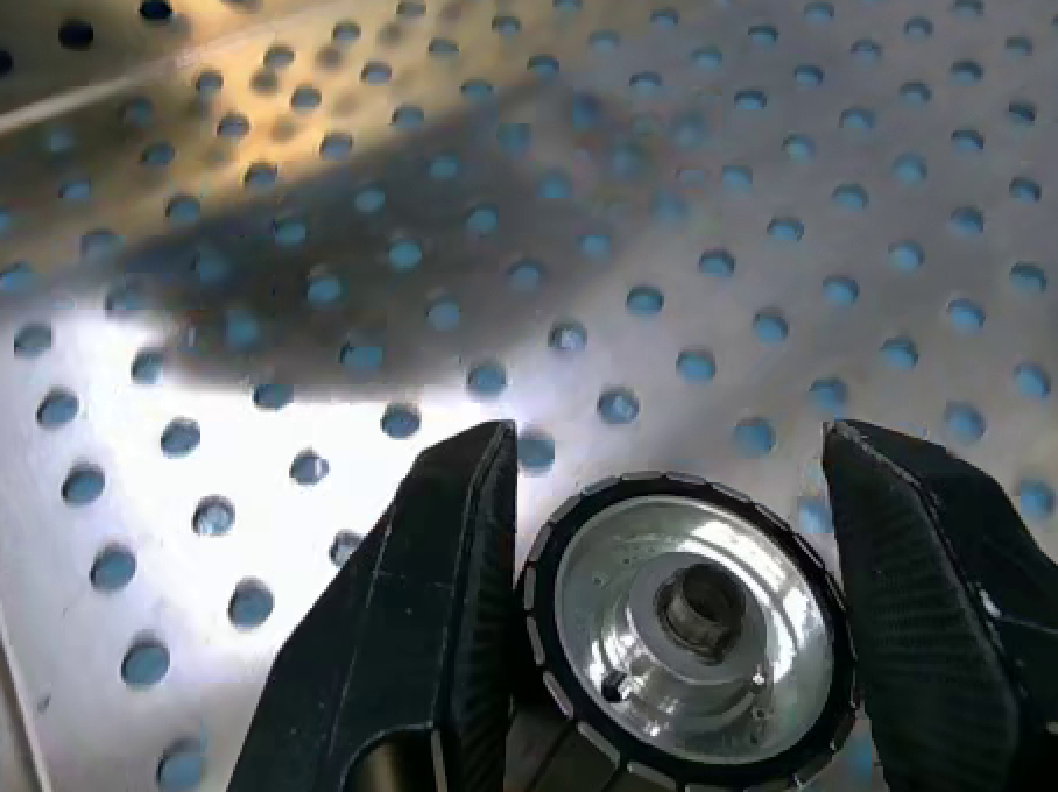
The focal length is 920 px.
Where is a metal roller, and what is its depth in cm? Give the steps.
Position in the image: (690, 648)
Edge pixels: (533, 664), (854, 686)
Size in pixels = sqrt((854 - 533)^2 + (686 - 664)^2) = 322 px
Real size: about 3.1 cm
Depth = focal length * real size / size in pixels = 920 * 3.1 / 322 = 8.9 cm
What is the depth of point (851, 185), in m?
0.172
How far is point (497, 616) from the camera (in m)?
0.078
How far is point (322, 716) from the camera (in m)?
0.059
